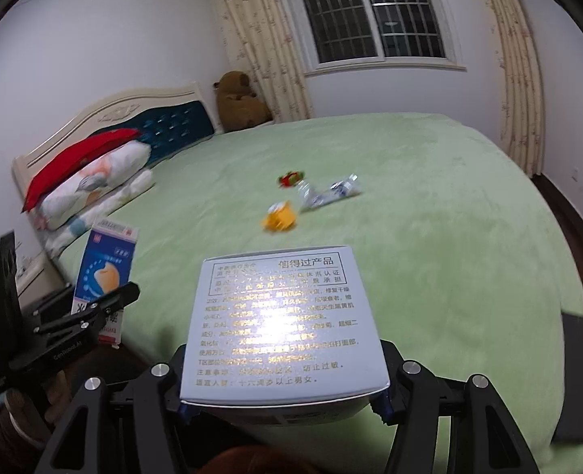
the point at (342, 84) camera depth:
189.5 cm.
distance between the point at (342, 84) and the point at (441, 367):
231.1 cm.
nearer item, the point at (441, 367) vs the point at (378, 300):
The point at (441, 367).
